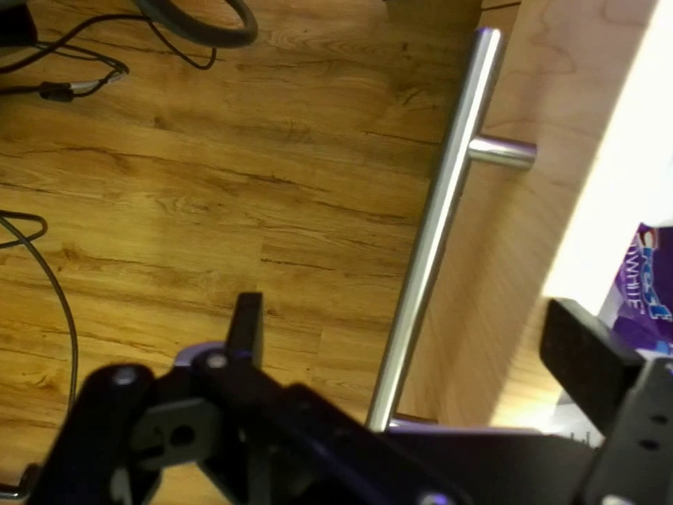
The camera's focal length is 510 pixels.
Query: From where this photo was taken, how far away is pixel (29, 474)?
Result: Estimated at 1247 mm.
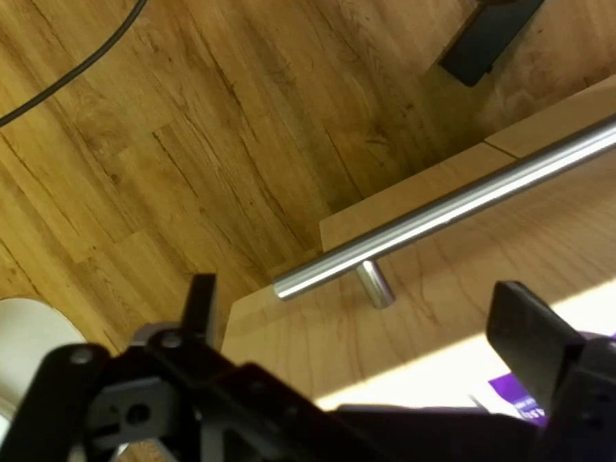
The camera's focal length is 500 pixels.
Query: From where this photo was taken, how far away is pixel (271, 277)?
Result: Estimated at 1069 mm.
